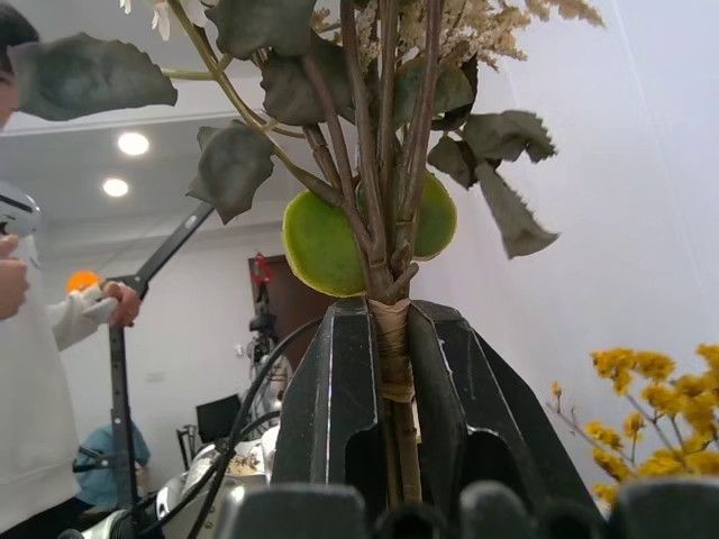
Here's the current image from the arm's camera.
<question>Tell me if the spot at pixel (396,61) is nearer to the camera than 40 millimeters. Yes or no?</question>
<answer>no</answer>
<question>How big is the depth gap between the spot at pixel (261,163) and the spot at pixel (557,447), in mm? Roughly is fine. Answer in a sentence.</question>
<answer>Depth-wise, the spot at pixel (261,163) exceeds the spot at pixel (557,447) by 48 millimeters.</answer>
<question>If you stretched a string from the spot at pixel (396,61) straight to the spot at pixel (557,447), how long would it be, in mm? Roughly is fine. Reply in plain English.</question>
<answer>Straight-line distance, the spot at pixel (396,61) to the spot at pixel (557,447): 88 millimeters.</answer>
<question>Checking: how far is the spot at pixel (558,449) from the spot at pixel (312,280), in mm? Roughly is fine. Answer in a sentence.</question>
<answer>In the real scene, the spot at pixel (558,449) and the spot at pixel (312,280) are separated by 65 millimeters, point to point.</answer>
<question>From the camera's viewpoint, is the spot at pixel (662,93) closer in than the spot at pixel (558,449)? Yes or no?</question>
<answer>no</answer>
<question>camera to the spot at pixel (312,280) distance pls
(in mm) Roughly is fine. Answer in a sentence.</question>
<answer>From the lens, the spot at pixel (312,280) is about 109 millimeters away.</answer>
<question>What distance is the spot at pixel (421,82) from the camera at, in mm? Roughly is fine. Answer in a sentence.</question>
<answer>The range from the camera to the spot at pixel (421,82) is 103 millimeters.</answer>
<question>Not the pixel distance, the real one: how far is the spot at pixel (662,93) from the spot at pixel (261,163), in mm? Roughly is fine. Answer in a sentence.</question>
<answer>Taking depth into account, the spot at pixel (662,93) and the spot at pixel (261,163) are 793 millimeters apart.</answer>
